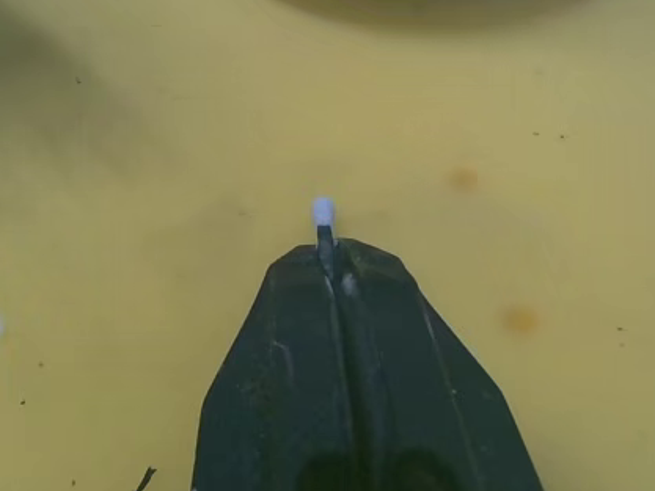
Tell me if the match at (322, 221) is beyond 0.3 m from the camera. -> Nope
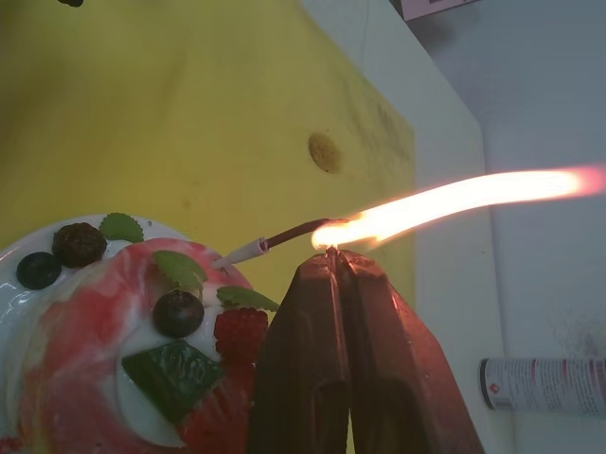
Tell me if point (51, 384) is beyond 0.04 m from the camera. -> Yep
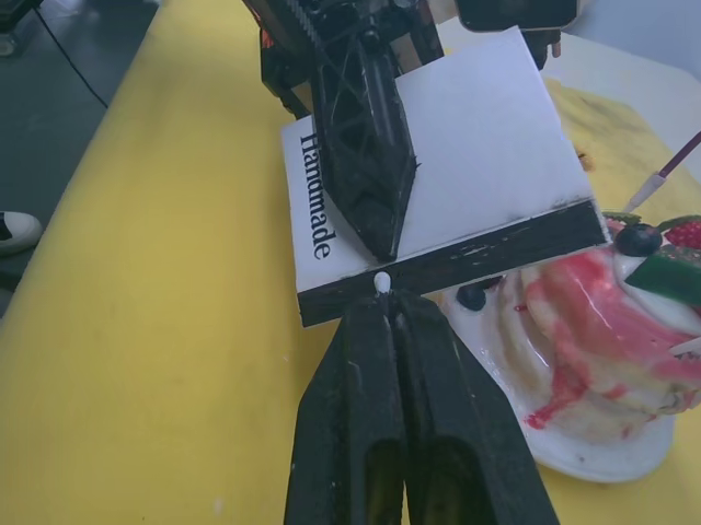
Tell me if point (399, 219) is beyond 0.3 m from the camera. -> Nope
